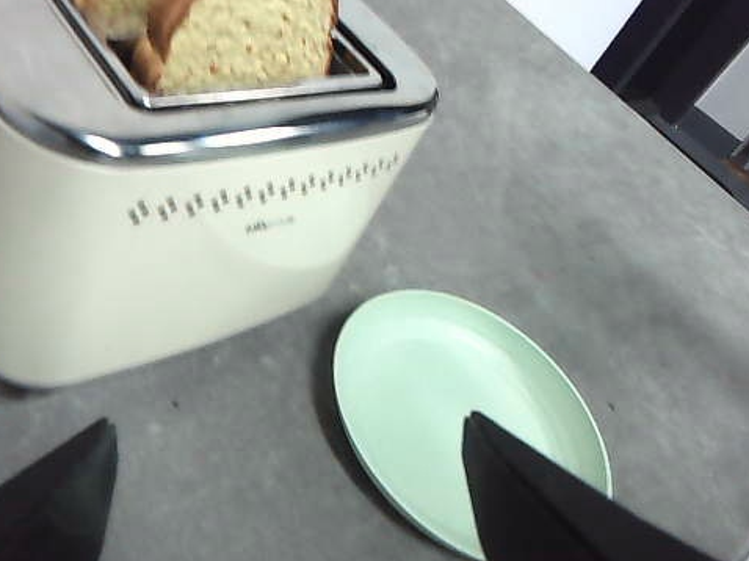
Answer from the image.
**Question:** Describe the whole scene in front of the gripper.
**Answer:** A cream toaster with a shiny metal top stands on a grey surface, with bread sticking out of it. A pale green plate lies beside it, and two dark gripper fingers reach in from the bottom of the view.

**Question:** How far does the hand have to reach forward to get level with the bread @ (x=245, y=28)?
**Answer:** 24 centimeters

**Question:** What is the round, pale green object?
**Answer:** A plate.

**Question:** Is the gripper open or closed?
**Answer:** It is open.

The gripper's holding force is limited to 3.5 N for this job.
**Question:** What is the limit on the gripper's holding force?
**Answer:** 3.5 N

